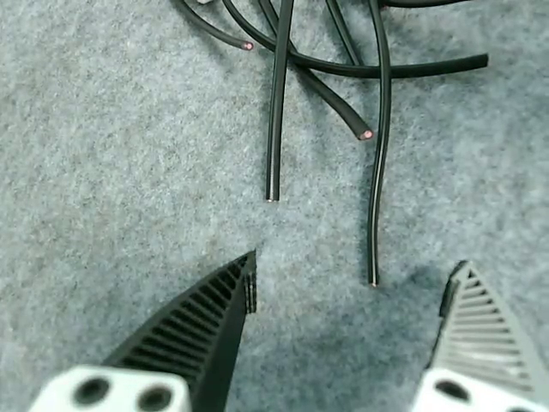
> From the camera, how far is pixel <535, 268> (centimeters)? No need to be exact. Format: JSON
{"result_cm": 12}
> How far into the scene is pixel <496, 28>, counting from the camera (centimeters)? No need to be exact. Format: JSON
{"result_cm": 14}
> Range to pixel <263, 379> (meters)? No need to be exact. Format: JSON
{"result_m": 0.13}
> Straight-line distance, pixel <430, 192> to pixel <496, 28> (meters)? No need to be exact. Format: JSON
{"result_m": 0.07}
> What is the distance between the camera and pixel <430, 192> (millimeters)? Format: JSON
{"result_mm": 132}
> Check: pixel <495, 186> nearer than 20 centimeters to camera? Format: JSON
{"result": true}
